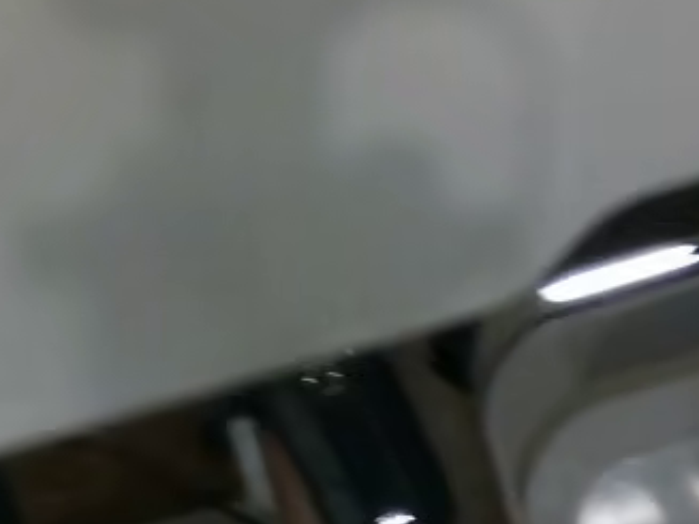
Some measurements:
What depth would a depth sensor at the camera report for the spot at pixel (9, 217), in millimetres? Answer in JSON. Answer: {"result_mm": 459}
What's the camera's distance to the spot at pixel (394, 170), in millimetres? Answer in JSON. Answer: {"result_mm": 459}
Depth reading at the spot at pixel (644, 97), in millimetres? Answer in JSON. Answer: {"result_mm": 455}
